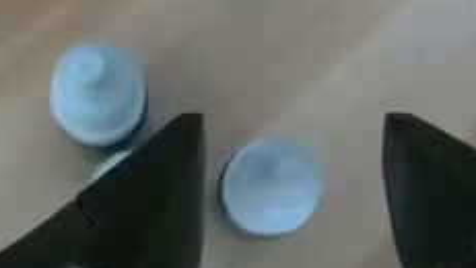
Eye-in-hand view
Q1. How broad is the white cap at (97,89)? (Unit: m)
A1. 0.017m

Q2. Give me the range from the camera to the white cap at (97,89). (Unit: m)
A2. 0.115m

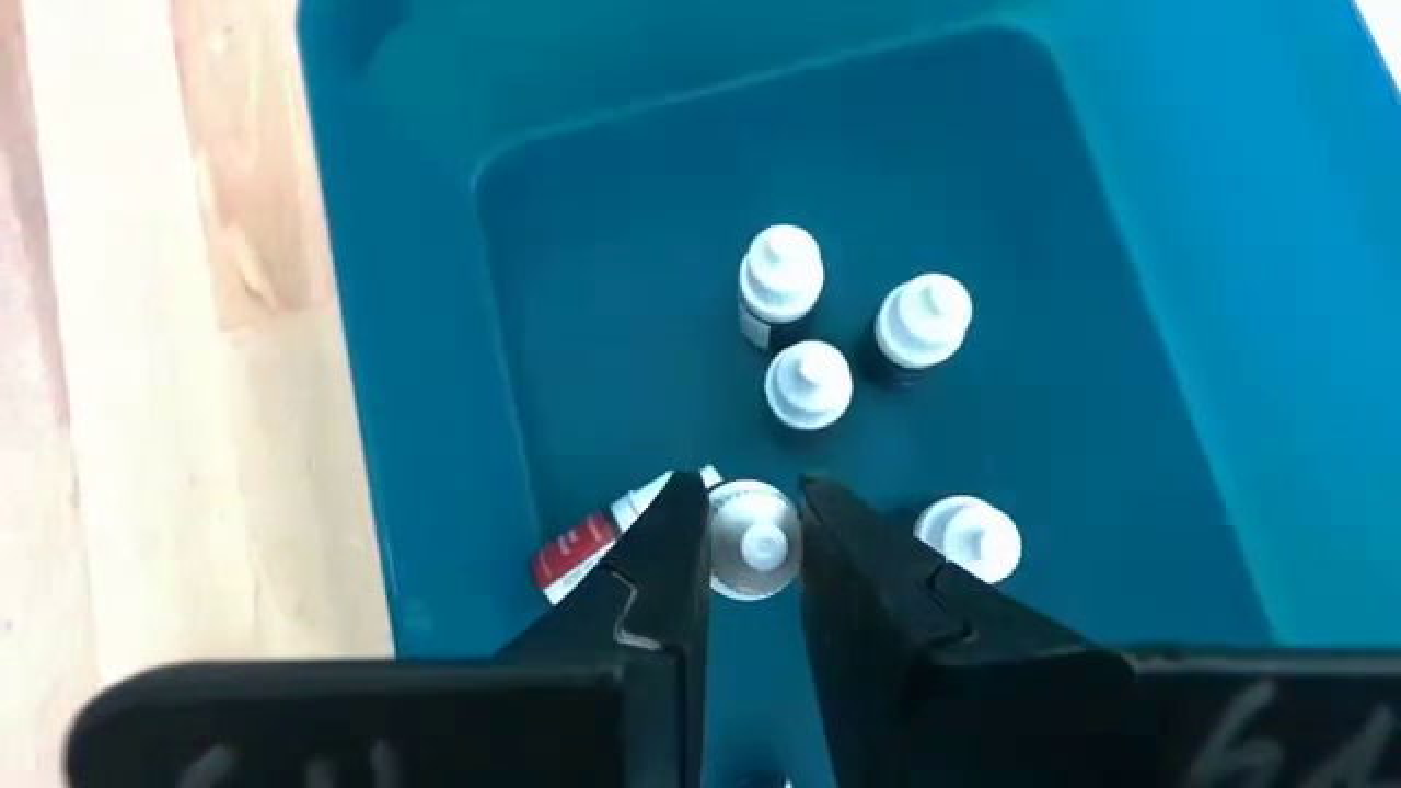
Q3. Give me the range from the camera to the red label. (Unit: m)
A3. 0.164m

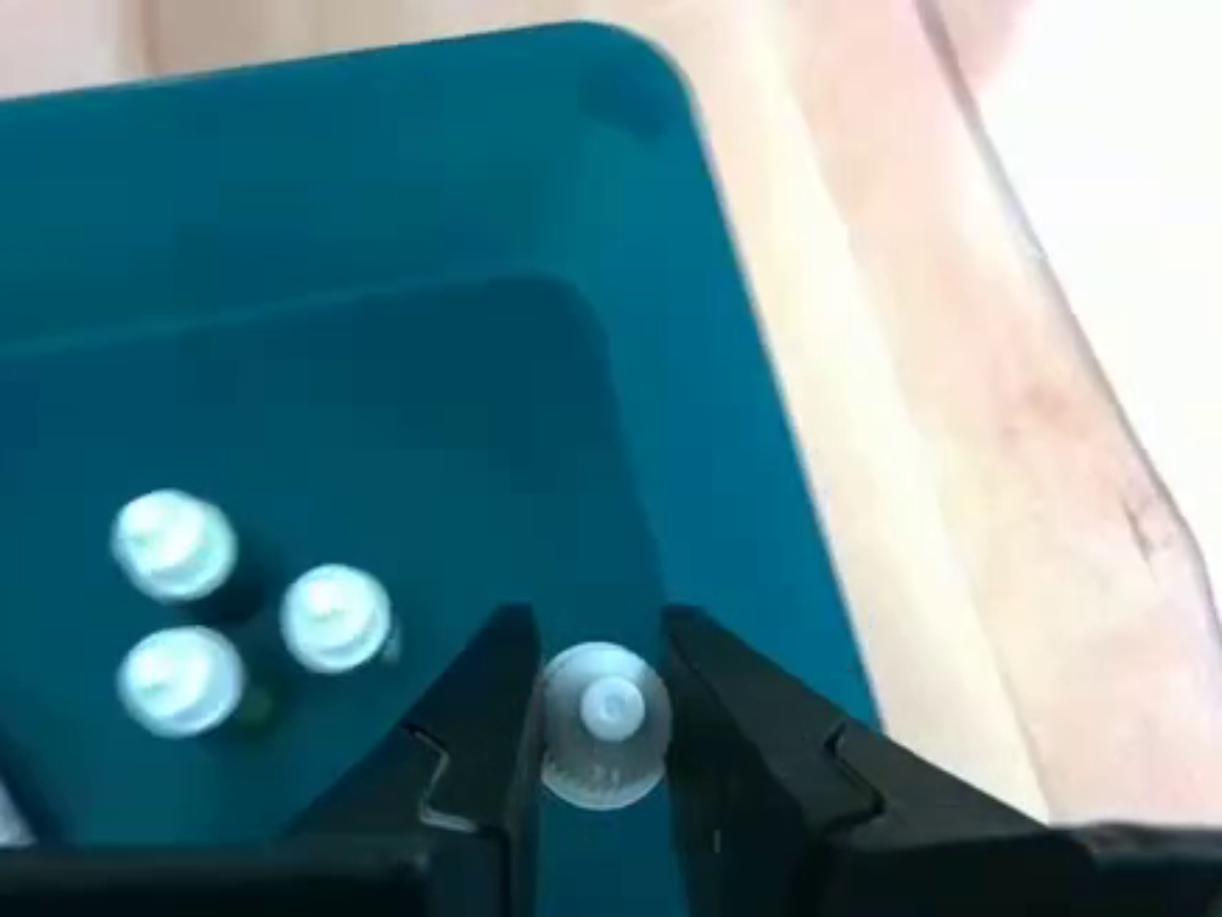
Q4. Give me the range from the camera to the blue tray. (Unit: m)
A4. 0.216m

